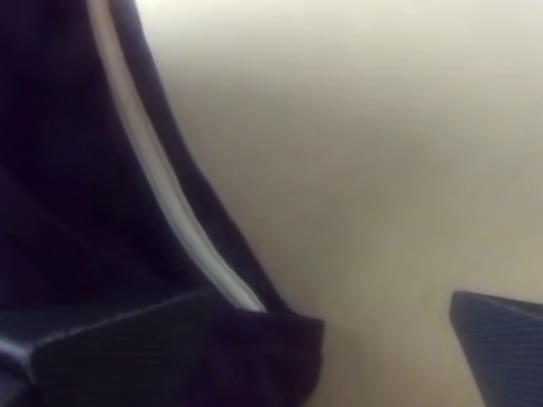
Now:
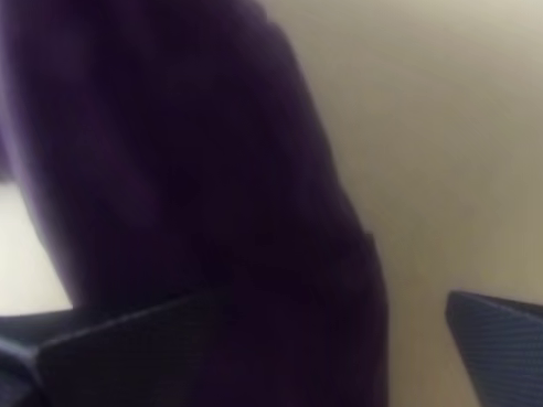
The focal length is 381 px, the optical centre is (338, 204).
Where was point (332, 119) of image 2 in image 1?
[265, 189]
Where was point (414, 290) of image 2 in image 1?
[379, 386]
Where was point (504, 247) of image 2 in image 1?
hidden
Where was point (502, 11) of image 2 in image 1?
[459, 41]
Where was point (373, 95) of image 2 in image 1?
[313, 155]
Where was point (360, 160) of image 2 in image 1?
[301, 237]
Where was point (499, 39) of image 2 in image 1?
[458, 73]
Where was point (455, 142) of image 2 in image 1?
[415, 203]
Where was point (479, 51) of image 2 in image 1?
[436, 89]
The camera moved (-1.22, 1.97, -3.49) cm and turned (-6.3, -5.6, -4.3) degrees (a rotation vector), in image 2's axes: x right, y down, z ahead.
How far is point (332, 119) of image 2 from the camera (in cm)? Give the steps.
Match in image 1: (265, 189)
Lens distortion: small
Corrected for the turn = (265, 189) rotated by (6.3, 5.6, 4.3) degrees = (305, 143)
Disparity in x = 305 - 332 = -27 px
Pixels from centre = 305 - 338 = -33 px
Depth = (focal length * move right - pixels from centre * move ahead) / disparity = (381 * (-1.22) - (-33) * (-3.49)) / (-27) = (-464.82 - 115.17) / (-27) = -579.99 / (-27) = 21.5 cm
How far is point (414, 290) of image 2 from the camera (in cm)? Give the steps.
Match in image 1: (379, 386)
Lens distortion: too large to triangulate
Depth by eye ~ 19.6 cm
